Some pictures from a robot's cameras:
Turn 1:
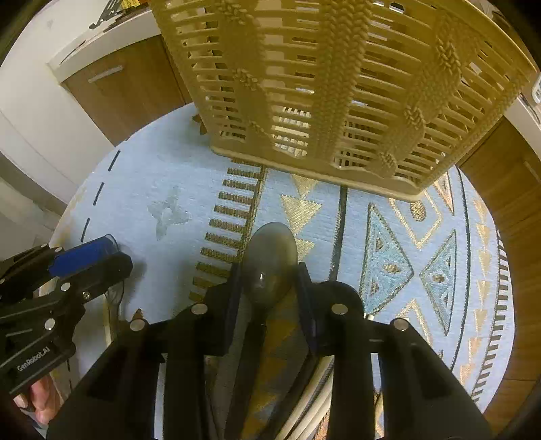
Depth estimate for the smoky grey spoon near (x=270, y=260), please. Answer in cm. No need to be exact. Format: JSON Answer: {"answer_cm": 12}
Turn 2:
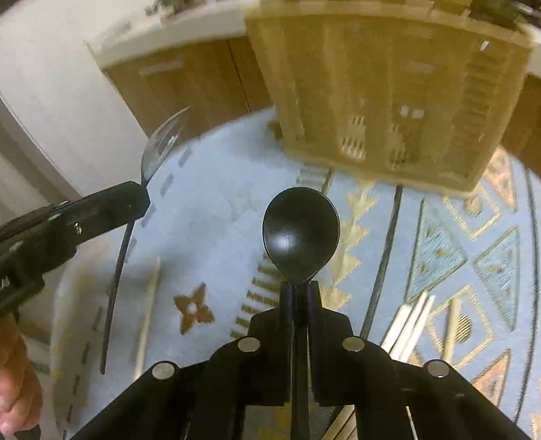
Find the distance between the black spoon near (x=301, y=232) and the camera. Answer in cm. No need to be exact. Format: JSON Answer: {"answer_cm": 12}
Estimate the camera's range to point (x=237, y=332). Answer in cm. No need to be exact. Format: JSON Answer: {"answer_cm": 19}
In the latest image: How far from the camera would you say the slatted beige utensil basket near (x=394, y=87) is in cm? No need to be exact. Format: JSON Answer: {"answer_cm": 14}
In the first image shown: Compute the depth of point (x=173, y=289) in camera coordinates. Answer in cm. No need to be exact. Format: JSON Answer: {"answer_cm": 13}
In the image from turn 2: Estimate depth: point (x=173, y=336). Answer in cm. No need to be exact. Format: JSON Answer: {"answer_cm": 20}
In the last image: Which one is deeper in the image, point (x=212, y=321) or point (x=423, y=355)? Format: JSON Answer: {"answer": "point (x=212, y=321)"}
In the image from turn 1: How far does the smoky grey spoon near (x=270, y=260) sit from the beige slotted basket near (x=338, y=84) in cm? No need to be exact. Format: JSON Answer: {"answer_cm": 10}
